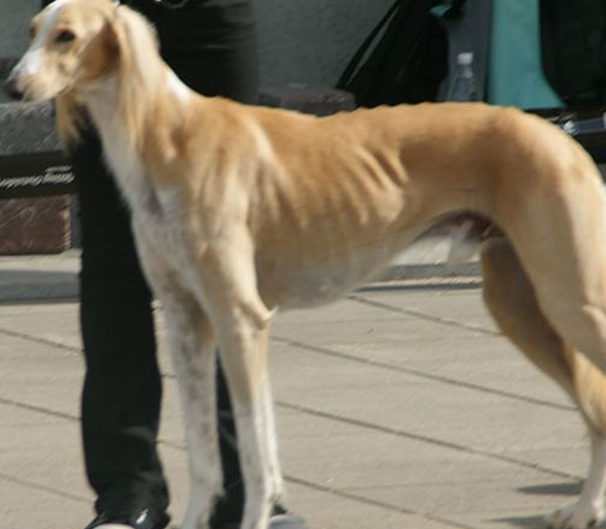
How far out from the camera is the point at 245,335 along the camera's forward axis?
9.71m

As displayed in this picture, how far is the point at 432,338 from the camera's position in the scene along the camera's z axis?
15.4 meters

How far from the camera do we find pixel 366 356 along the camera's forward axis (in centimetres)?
1484

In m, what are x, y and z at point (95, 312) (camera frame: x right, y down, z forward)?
(-0.58, 0.13, 10.64)

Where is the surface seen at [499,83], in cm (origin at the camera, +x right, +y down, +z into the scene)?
(114, -105, 2215)

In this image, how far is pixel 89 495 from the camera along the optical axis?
11.5 metres

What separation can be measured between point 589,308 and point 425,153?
24.0 inches

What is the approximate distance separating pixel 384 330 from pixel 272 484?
5.74m

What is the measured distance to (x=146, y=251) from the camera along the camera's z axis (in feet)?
32.3

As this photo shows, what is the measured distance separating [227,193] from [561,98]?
1352 cm

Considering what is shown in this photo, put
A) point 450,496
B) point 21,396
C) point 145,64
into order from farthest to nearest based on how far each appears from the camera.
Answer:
1. point 21,396
2. point 450,496
3. point 145,64

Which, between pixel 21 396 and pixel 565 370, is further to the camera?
pixel 21 396

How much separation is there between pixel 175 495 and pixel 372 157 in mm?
1859

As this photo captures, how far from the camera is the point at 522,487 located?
11570mm

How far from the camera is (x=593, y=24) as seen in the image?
926 inches

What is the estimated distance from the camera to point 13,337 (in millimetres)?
15556

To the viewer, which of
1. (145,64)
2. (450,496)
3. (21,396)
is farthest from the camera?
(21,396)

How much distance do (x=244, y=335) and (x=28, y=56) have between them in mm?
937

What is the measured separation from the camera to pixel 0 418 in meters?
13.2

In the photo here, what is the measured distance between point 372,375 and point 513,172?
448 cm

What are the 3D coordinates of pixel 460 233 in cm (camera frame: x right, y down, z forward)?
(43, -8, 1032)

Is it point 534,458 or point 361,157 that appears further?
point 534,458

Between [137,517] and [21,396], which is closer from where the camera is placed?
[137,517]
